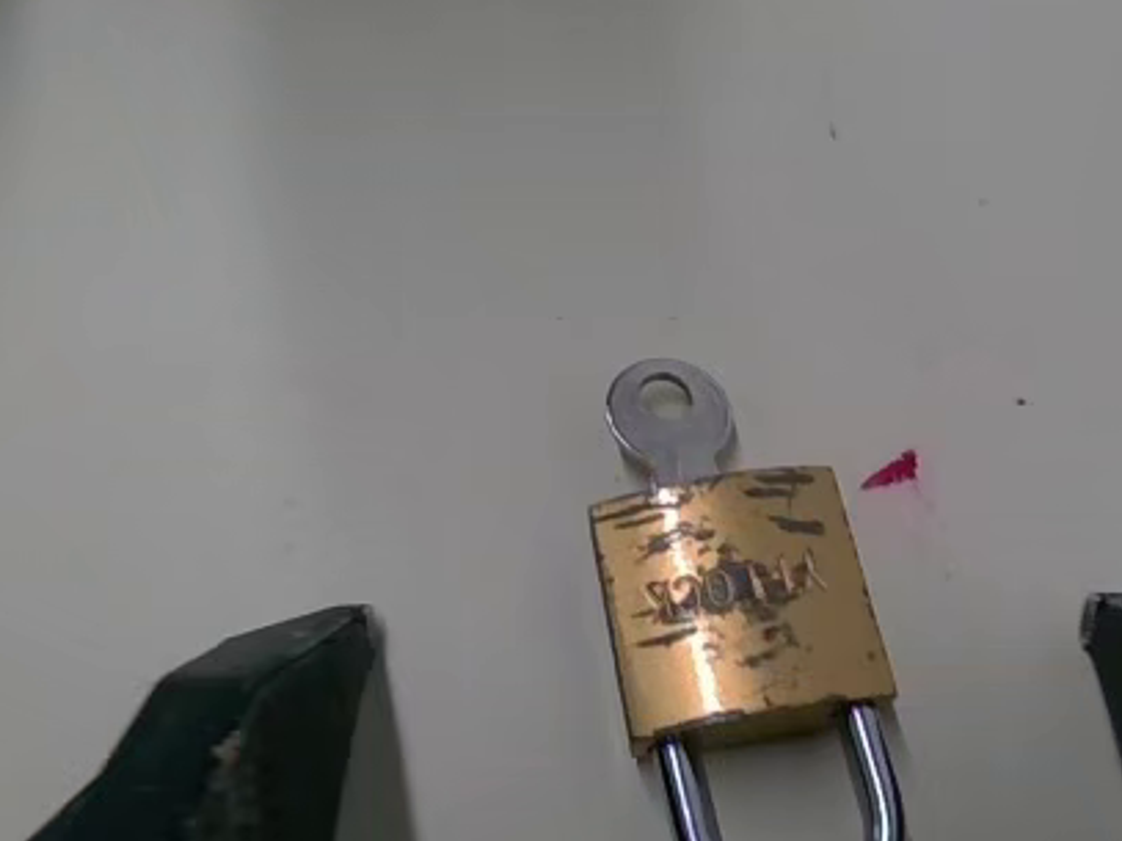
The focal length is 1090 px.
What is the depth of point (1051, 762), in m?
0.100
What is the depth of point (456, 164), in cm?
12.8
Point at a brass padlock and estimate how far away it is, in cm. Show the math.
Position in the image: (731, 577)
Edge pixels: (619, 670), (874, 624)
Size in the image = √((874 − 619)² + (670 − 624)²) = 259 px
Actual size ≈ 2.3 cm
Distance from the camera = focal length × actual size / size in the image = 1090 × 2.3 / 259 = 9.7 cm
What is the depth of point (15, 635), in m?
0.103
